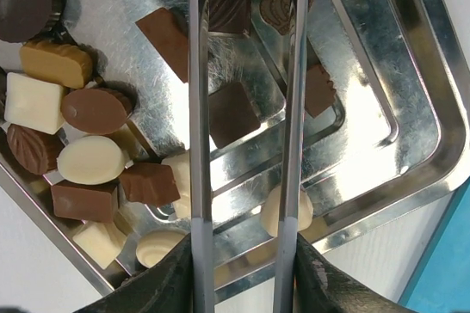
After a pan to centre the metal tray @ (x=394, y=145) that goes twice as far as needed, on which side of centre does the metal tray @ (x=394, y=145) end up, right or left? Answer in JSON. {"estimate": "left"}
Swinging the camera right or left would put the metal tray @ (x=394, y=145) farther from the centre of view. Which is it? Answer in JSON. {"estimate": "left"}
